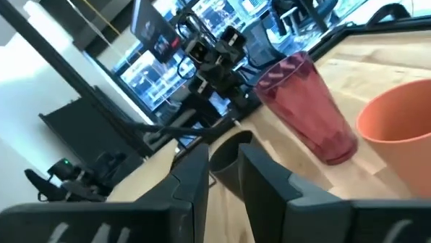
> Should the hand be moved left or right to match up with the orange cup near <400, 130>?
Right
> Which way should I jog the tool to line it up with the black cup near <230, 155>, left or right?
Right
> If the gripper moves 16 centimetres in the direction it points, is it still short of the orange cup near <400, 130>, or not? Reply YES or NO.
NO
> Along the approach direction, how far is the black cup near <230, 155> past the fingertips?
About 19.8 centimetres
